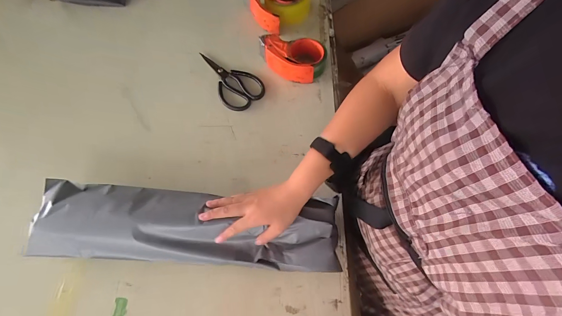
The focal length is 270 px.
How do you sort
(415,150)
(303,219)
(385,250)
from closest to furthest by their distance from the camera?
(415,150), (385,250), (303,219)

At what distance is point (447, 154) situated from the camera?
23.0cm

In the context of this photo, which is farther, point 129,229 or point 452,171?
point 129,229

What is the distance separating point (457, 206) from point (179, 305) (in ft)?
1.467

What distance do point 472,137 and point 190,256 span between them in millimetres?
431

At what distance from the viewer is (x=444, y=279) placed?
10.16 inches

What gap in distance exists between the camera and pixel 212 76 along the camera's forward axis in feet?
2.226

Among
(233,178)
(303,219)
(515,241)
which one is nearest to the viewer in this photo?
(515,241)

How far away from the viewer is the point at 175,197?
496 millimetres

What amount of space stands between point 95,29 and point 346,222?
0.963 metres

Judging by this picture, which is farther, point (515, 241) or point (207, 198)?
point (207, 198)

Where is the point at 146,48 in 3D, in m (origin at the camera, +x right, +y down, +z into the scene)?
(-0.493, -0.403, 0.992)

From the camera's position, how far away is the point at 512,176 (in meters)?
0.185

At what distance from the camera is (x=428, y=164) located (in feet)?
0.836

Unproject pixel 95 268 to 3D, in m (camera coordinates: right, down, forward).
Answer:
(-0.329, 0.196, 0.480)

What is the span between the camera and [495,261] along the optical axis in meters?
0.206

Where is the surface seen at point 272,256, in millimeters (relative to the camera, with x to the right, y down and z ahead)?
(-14, 163, 444)

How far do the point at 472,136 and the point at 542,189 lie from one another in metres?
0.058

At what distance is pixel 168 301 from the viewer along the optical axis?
461mm

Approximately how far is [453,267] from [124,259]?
489mm

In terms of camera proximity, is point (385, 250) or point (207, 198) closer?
point (385, 250)

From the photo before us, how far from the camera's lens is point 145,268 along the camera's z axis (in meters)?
0.477

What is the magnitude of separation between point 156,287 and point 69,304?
152 millimetres
